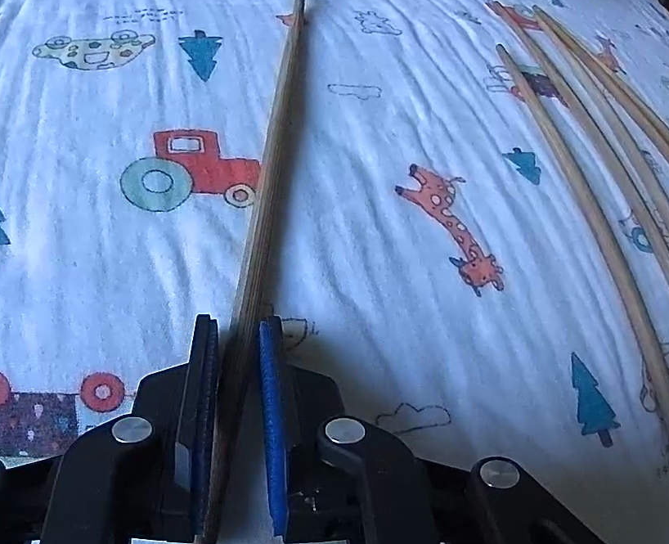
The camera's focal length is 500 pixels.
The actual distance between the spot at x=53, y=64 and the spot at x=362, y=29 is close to 14.1 centimetres.
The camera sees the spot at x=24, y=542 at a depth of 6.0 centimetres.
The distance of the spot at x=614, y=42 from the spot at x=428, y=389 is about 30.2 centimetres.
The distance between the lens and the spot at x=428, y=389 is 13.6 centimetres.
